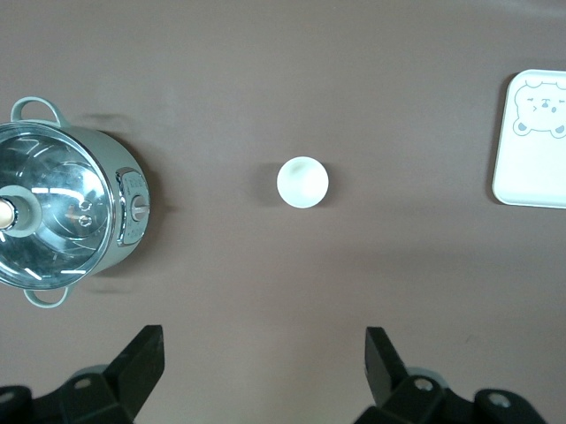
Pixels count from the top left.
[INFO] lateral and vertical end effector move to the cup seen at (303,182): Right by 3.7 centimeters, up by 8.1 centimeters.
[INFO] TCP approach distance the cup seen at (303,182): 37.6 centimeters.
